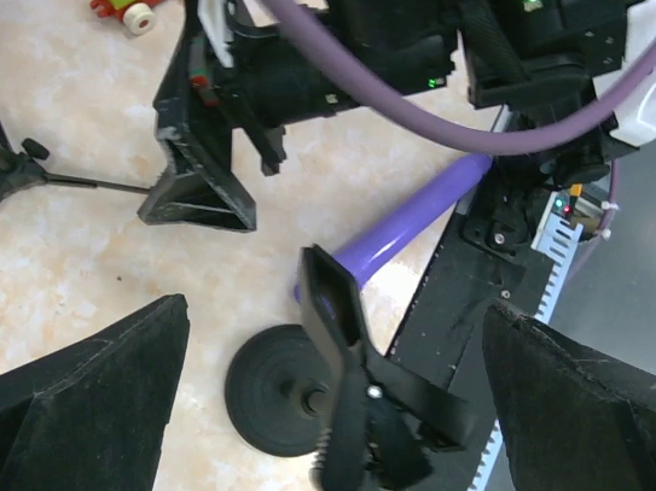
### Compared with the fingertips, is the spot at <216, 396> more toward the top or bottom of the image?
Bottom.

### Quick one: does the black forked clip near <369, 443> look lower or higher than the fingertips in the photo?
Lower.

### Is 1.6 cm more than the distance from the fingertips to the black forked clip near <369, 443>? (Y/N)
N.

